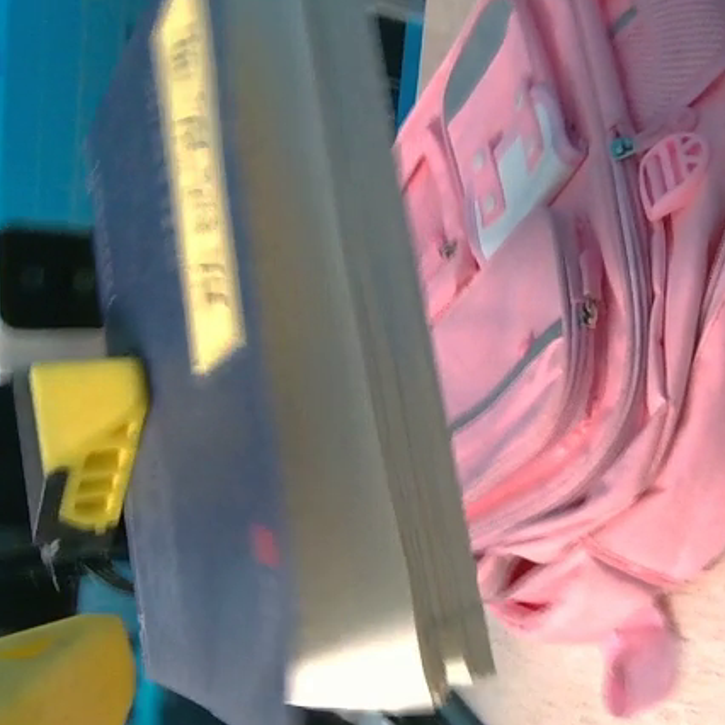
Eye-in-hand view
[request] I need the yellow label near column 186, row 79 lined up with the gripper without moving the gripper. Should I move it left or right, as it appears in the image?
[reply] right
[request] is the book near column 303, row 562 right of the gripper?
[reply] no
[request] Which vertical direction, in this photo, should the gripper move to put distance between itself and the yellow label near column 186, row 79?
[reply] down
[request] Hey, in this wrist-cam shot, is the yellow label near column 186, row 79 down or up from the book near column 303, row 562?
[reply] up
